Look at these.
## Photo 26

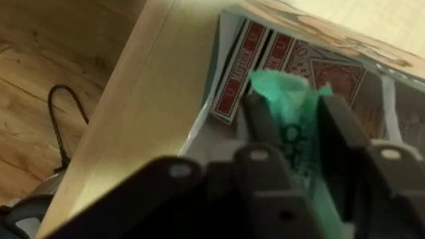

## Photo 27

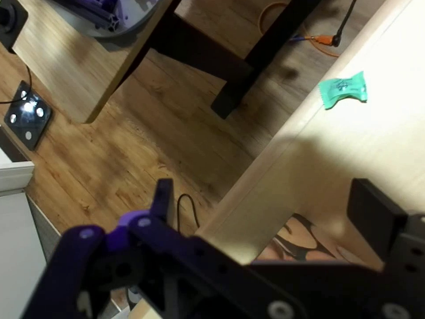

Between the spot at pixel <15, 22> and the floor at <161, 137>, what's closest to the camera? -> spot at pixel <15, 22>
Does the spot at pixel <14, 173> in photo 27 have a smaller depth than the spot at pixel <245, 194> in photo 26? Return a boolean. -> false
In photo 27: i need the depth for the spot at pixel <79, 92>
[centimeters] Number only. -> 55.0
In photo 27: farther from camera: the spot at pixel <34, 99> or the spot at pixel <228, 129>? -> spot at pixel <34, 99>
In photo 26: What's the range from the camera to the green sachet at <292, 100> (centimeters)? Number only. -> 16.8
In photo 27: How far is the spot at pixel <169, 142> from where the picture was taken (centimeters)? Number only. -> 140.4
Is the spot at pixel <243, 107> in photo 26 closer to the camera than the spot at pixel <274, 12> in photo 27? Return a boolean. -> true
